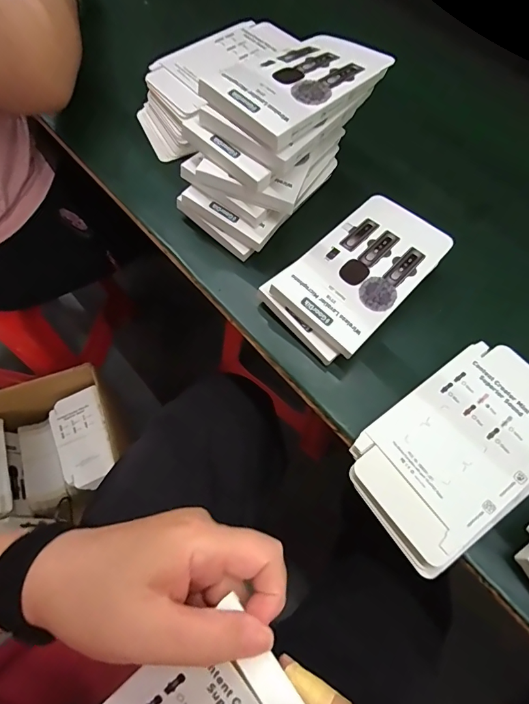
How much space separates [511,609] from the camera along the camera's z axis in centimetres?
34.1

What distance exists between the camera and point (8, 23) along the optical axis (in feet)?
1.429

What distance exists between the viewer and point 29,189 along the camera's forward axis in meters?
0.643

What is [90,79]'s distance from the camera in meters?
0.602

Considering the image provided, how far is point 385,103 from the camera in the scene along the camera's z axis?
49.5 centimetres

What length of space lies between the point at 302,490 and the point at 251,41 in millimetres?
644

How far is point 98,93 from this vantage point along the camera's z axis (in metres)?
0.601

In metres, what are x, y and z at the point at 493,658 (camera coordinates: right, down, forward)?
(0.492, 0.658, 0.909)

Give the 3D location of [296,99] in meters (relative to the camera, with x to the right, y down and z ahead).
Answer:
(0.028, -0.225, 0.376)

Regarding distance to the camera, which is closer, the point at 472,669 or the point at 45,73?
the point at 45,73

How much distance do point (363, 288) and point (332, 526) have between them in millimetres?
418

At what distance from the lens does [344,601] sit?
0.522 meters

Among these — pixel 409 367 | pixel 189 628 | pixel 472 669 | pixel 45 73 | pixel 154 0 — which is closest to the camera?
pixel 189 628

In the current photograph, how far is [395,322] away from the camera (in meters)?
0.439

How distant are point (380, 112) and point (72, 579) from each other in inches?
21.29

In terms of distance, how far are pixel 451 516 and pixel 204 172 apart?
0.382 metres

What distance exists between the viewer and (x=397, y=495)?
0.354m

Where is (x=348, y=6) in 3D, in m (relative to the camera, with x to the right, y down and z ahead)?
(0.236, -0.974, 1.191)

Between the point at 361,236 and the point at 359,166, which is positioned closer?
the point at 361,236

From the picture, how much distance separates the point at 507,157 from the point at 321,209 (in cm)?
22.5

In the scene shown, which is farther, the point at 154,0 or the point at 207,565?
the point at 154,0

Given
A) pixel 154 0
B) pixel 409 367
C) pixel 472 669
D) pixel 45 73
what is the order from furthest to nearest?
pixel 154 0 > pixel 472 669 > pixel 45 73 > pixel 409 367

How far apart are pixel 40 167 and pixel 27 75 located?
0.652ft
